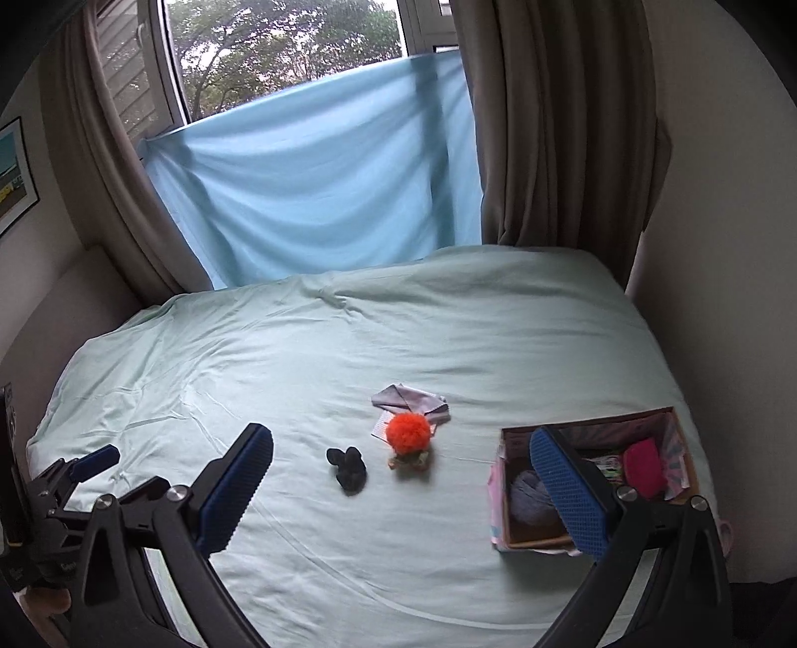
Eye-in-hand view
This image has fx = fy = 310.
the orange pom-pom toy at column 408, row 432 est. width = 2.7 inches
range to the pale green sheet at column 518, row 336 = 23.2 inches
camera range to the orange pom-pom toy at column 408, row 432 = 17.4 inches
